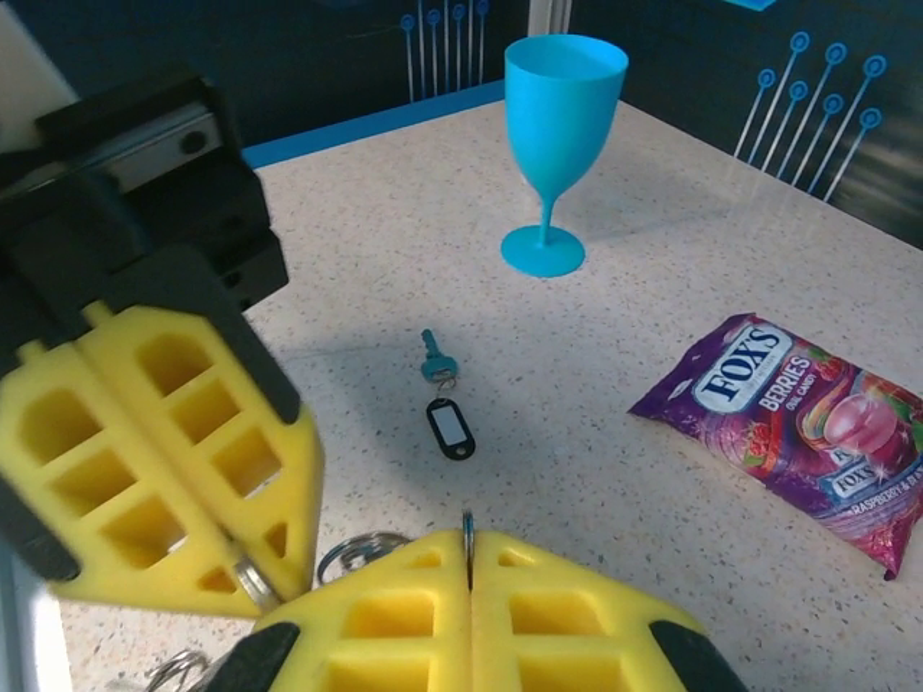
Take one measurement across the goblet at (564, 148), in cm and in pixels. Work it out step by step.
Real span ≈ 18.3 cm
Edges: (561, 276), (567, 35)
Span in the image = √((567 − 561)² + (276 − 35)²) = 241 px
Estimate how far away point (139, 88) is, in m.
0.114
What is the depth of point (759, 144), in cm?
60.7
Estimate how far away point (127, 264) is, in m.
0.100
